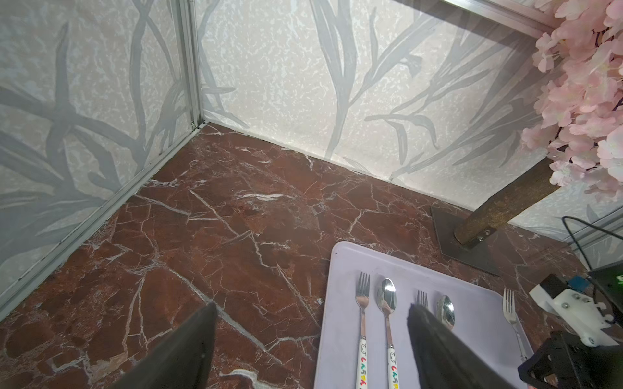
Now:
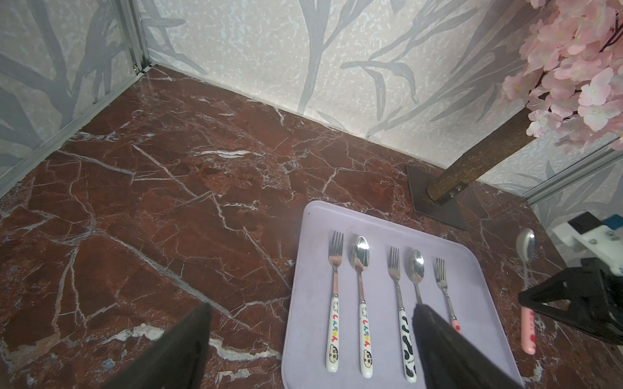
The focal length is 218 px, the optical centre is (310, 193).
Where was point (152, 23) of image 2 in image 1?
[210, 91]
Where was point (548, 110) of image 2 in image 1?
[569, 161]
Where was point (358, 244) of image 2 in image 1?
[385, 286]
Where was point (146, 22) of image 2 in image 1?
[205, 91]
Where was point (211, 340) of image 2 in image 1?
[247, 371]
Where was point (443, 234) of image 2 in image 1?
[473, 279]
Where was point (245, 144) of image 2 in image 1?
[279, 188]
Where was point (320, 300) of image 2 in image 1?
[348, 341]
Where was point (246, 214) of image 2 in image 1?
[280, 252]
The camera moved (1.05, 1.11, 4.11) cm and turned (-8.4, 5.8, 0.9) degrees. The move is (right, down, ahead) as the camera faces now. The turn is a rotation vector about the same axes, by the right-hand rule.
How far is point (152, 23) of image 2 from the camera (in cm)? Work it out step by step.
Same point in image 1: (210, 91)
Lens distortion: small, but non-square pixels can throw off triangulation
Depth by eye ≈ 46.9 cm
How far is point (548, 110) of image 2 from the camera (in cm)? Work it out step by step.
Same point in image 1: (569, 161)
Lens distortion: small
Corrected for the turn = (569, 161) rotated by (8.4, -5.8, -0.9) degrees = (528, 129)
Disparity in x = 528 - 548 = -20 px
Pixels from centre = 528 - 310 = 218 px
Depth = (focal length · move right - pixels from centre · move ahead) / disparity = (218 · 1.05 - 218 · 4.11) / (-20) = (228.9 - 895.98) / (-20) = -667.08 / (-20) = 33.4 cm
